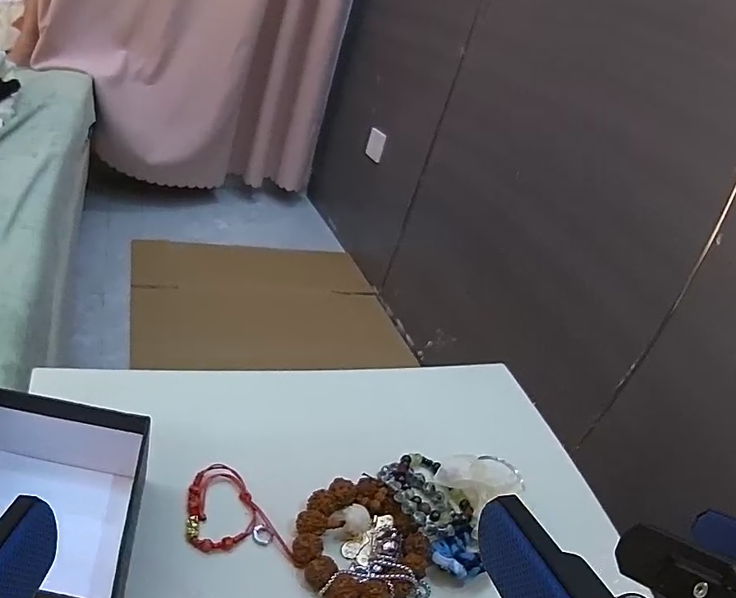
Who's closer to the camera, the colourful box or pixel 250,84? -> Not in view
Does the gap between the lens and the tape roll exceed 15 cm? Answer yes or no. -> Not in this picture
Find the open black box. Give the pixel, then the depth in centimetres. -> 75,478, 25.5 cm
